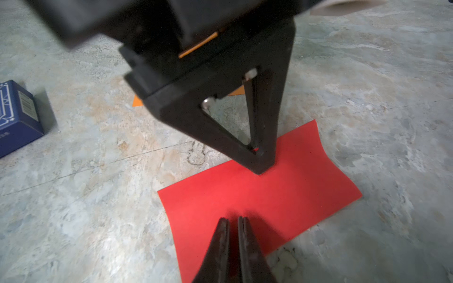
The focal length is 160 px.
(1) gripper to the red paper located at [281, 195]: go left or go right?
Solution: right
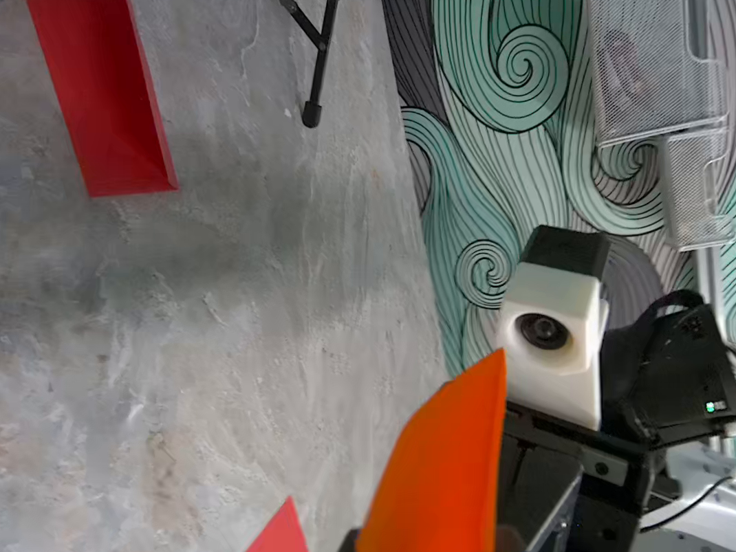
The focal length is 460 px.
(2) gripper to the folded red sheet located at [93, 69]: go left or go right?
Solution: left
